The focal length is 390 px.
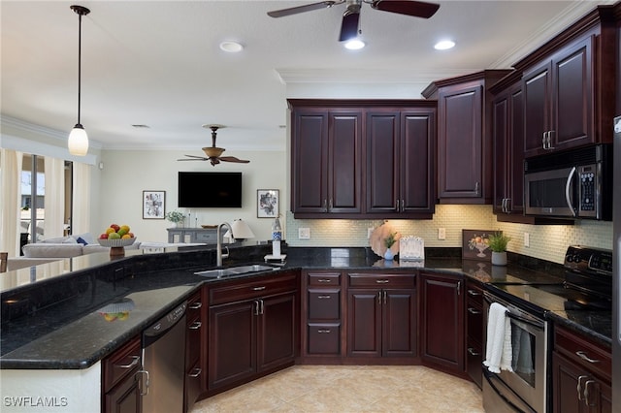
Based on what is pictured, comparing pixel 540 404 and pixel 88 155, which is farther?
pixel 88 155

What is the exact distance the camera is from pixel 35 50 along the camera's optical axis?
340 cm

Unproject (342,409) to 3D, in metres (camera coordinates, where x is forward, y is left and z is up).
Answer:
(2.75, -0.22, -1.44)

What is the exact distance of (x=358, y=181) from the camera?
148 inches

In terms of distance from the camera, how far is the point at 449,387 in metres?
3.10

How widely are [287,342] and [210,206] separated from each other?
5767 millimetres

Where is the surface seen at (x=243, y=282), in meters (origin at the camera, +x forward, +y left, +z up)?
(3.00, 0.52, -0.59)

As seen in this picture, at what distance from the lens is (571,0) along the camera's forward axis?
8.47 ft

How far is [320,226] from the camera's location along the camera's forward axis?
4094 millimetres

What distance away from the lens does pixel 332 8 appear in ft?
8.63

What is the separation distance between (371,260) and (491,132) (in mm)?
1602

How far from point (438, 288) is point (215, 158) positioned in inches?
182

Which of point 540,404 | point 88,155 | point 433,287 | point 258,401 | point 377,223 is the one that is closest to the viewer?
point 540,404

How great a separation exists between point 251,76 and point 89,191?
5.80 meters

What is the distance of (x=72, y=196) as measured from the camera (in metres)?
7.83

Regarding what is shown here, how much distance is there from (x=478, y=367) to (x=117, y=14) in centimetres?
366

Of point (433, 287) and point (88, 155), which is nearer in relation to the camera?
point (433, 287)

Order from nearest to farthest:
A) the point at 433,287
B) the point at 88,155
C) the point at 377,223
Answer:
1. the point at 433,287
2. the point at 377,223
3. the point at 88,155

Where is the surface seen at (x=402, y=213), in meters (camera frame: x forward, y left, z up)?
(3.76, -0.89, -0.07)

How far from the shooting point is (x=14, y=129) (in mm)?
6055

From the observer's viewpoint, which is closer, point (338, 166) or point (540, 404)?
point (540, 404)

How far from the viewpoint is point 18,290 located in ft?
5.93

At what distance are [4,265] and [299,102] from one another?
3.86 metres
